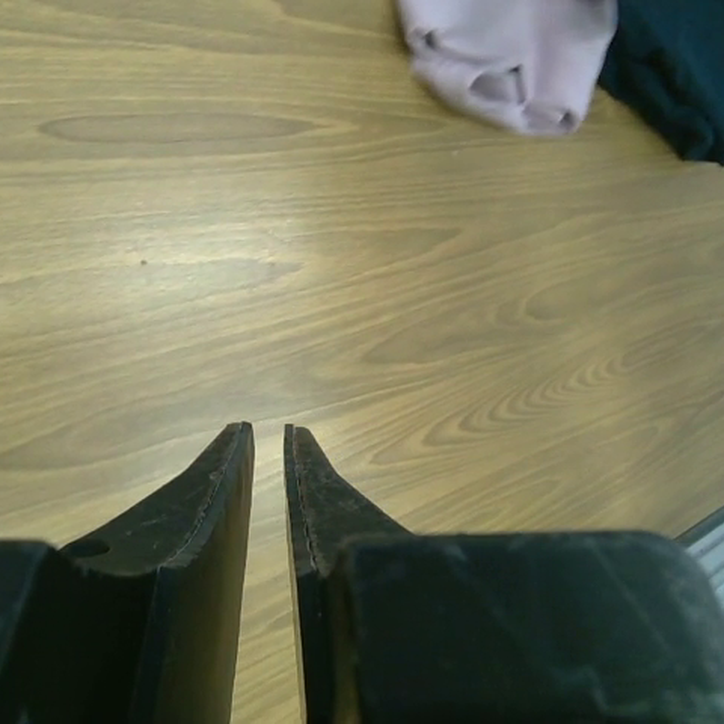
How far are the gripper fingertips from the pink cloth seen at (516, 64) in metres? Answer in JSON. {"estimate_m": 0.368}
